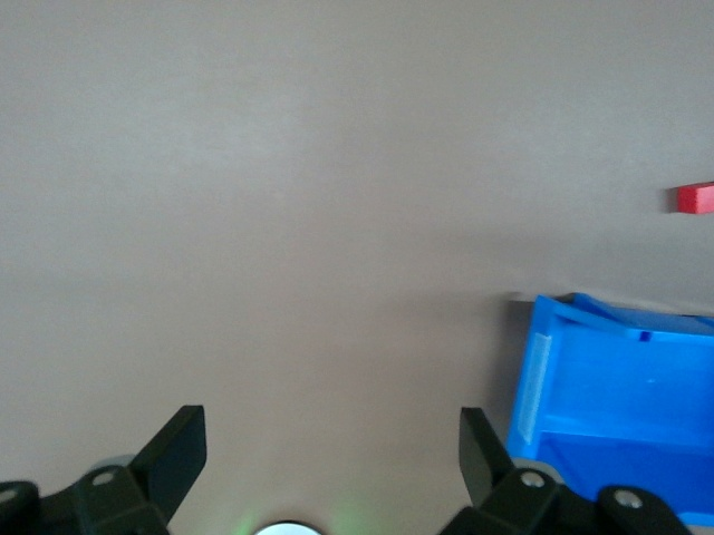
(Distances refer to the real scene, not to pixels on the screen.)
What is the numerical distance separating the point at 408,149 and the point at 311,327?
0.927ft

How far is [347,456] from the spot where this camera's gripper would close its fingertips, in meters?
0.549

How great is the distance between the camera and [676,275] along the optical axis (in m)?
0.594

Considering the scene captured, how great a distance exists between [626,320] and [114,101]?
700mm

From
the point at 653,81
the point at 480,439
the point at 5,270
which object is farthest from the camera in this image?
the point at 5,270

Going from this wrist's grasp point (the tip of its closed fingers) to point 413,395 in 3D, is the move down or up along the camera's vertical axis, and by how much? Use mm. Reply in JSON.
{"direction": "down", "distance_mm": 121}

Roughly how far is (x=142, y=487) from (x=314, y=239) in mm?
500

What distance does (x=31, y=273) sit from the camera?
62.3cm

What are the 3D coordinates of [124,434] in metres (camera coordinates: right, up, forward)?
(-0.370, -0.254, 0.673)

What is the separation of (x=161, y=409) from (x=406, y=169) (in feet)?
1.683

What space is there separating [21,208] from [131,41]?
281 millimetres

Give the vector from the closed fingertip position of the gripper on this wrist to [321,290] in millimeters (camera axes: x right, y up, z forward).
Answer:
(-44, 36, 452)

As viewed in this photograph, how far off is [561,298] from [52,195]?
0.728 metres

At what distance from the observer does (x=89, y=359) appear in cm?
64.8

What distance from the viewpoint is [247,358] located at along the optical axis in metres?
0.640

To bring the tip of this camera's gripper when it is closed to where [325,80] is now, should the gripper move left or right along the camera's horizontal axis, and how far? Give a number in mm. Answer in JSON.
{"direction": "left", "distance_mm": 35}

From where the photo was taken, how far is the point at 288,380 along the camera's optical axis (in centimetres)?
64.5

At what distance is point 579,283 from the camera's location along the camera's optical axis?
60.2 cm

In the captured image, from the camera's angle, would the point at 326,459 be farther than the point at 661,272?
Yes

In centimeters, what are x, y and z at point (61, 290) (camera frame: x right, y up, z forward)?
(-43.6, -2.7, 62.7)

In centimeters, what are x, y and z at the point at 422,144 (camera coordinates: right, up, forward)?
(8.2, 17.0, 57.3)

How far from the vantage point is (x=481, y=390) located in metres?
0.639

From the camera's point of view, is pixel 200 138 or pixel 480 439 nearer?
pixel 480 439

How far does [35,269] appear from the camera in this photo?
621mm

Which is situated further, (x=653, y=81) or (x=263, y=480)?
(x=263, y=480)

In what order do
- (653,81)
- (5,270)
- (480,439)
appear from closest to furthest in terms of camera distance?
(480,439)
(653,81)
(5,270)

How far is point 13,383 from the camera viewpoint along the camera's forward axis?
25.98 inches
